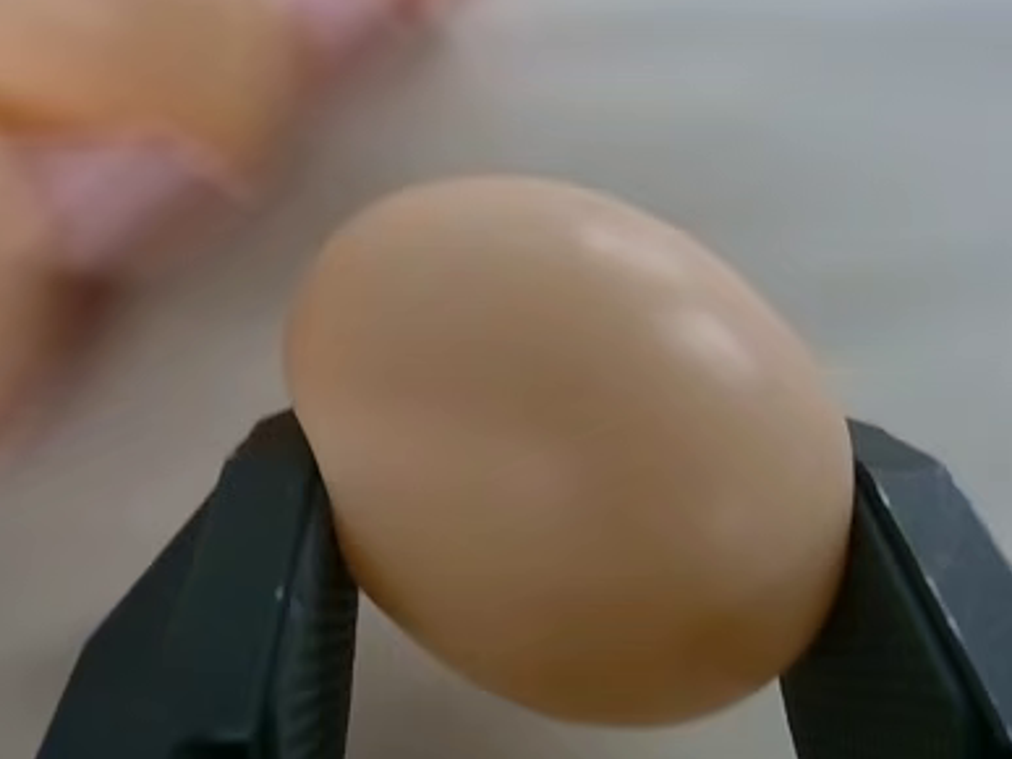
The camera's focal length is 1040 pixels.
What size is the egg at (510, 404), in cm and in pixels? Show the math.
Actual size ≈ 4.8 cm
Endpoints: (320, 255), (810, 640)
Size in the image = √((810 - 320)² + (640 - 255)²) = 623 px
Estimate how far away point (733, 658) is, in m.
0.07
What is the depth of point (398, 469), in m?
0.07
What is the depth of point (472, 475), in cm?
7.2
